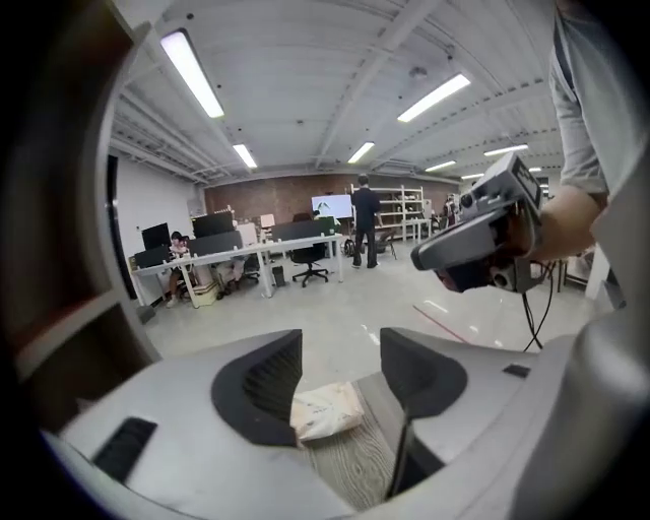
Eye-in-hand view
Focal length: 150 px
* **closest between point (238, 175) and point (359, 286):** point (359, 286)
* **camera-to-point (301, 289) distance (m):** 2.2
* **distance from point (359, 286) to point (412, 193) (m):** 4.3
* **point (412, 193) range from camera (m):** 4.6
